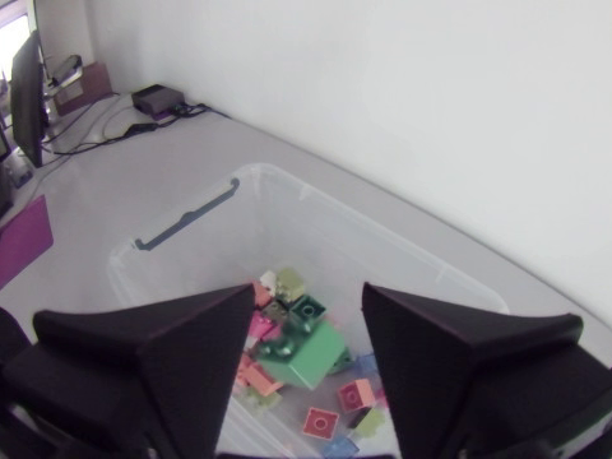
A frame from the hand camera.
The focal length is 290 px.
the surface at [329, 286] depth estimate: 12.2in
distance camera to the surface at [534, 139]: 12.0in
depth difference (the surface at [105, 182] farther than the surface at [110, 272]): 14.3in
